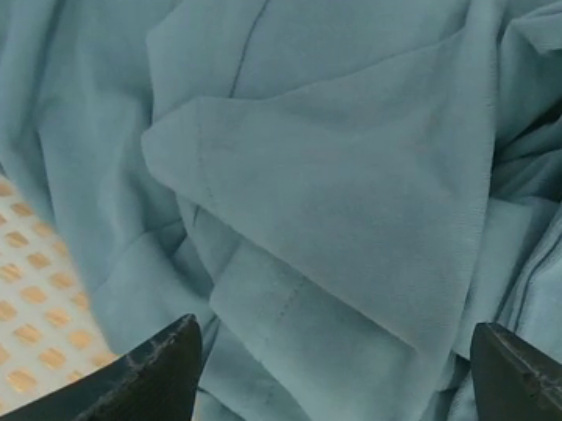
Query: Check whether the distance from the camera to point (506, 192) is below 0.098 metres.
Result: no
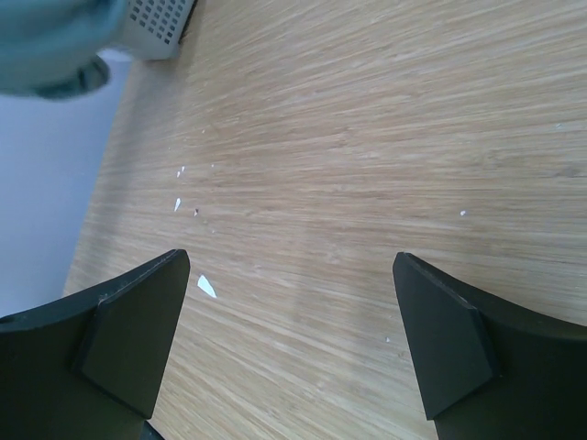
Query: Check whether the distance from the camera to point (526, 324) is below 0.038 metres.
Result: no
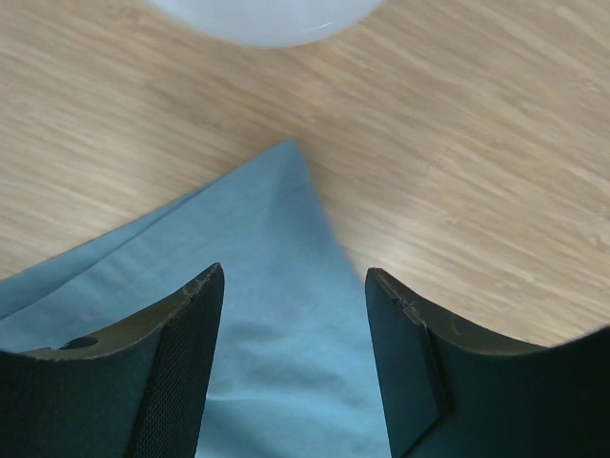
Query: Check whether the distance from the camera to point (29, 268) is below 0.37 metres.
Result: yes
